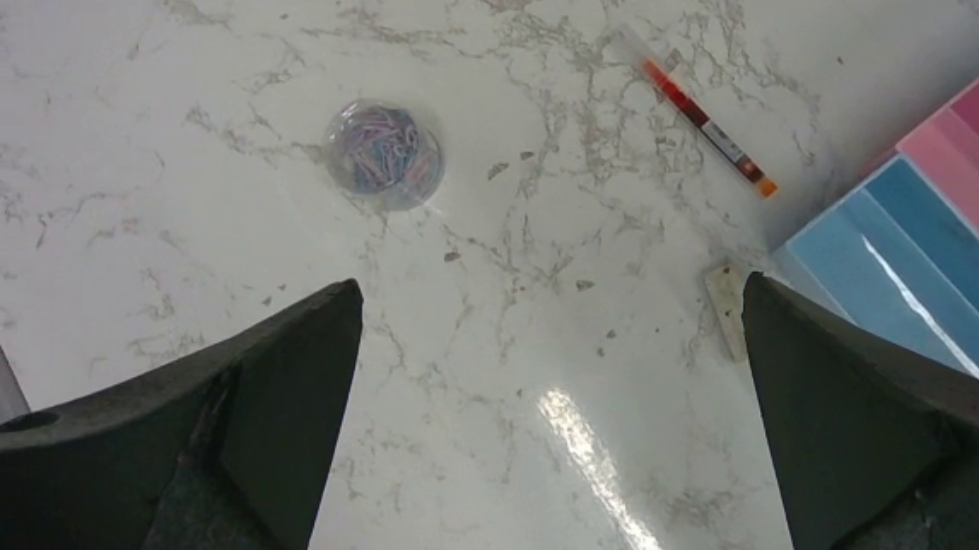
Can I get the width of the round disc in centimetres? Tell me briefly. Answer: Approximately 7.3 centimetres.
Report the depth value at the trays. Measure in centimetres. Answer in a sentence. Answer: Its depth is about 37.3 centimetres.
Please compute the straight-line distance between the trays at (923, 241) and the round disc at (385, 152). Measure in centimetres. Tell me briefly. Answer: Straight line: 31.2 centimetres.
